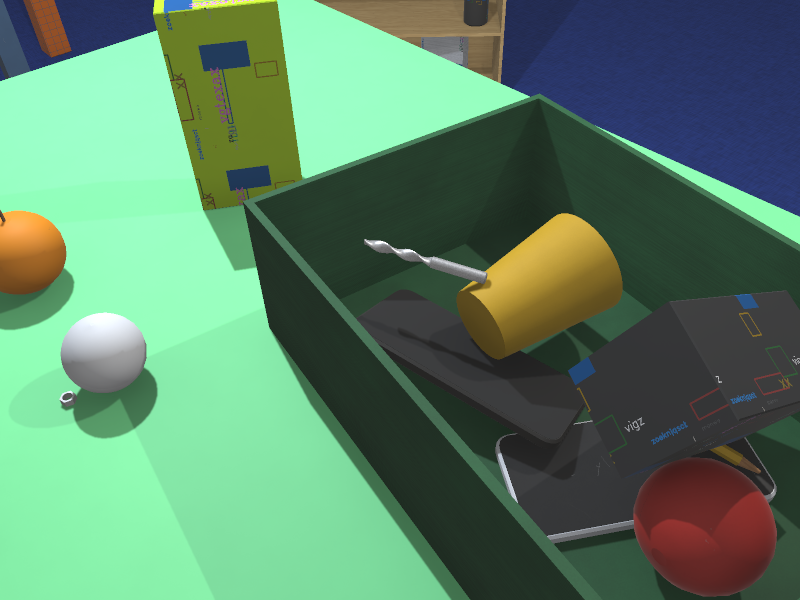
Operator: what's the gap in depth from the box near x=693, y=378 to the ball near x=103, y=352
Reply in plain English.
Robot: Behind the box near x=693, y=378, at a greater camera distance, sits the ball near x=103, y=352, by 14.3 cm.
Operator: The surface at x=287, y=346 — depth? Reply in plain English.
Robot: The distance from the camera to the surface at x=287, y=346 is 54.9 cm.
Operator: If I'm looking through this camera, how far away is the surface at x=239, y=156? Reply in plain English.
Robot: The surface at x=239, y=156 lies at roughly 66.4 cm from the camera.
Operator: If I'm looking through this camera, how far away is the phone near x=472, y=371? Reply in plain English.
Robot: The range from the camera to the phone near x=472, y=371 is 49.1 cm.
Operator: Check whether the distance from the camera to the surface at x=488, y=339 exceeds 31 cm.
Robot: yes
